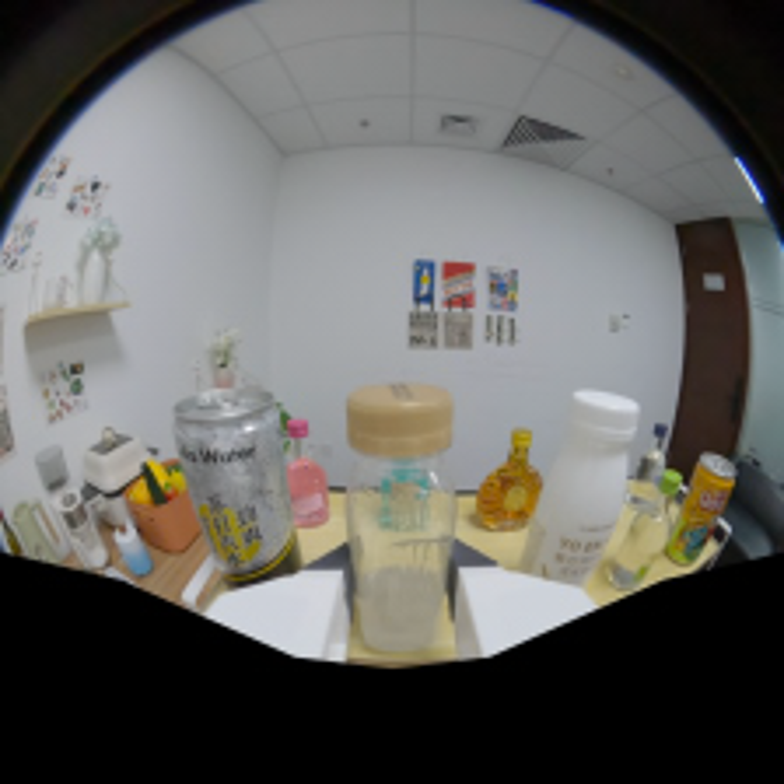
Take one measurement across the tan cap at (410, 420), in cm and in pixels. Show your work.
Actual size ≈ 3.2 cm
Edges: (348, 420), (449, 420)
Size in pixels = 449 - 348 = 101 px
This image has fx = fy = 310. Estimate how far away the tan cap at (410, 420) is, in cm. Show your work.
Depth = focal length × actual size / size in pixels = 310 × 3.2 / 101 = 9.8 cm
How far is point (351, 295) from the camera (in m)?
1.860
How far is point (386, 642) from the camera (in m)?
0.113
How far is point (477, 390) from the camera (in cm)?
196.4
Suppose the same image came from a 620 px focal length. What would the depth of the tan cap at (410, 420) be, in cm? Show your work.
Depth = focal length × actual size / size in pixels = 620 × 3.2 / 101 = 19.6 cm
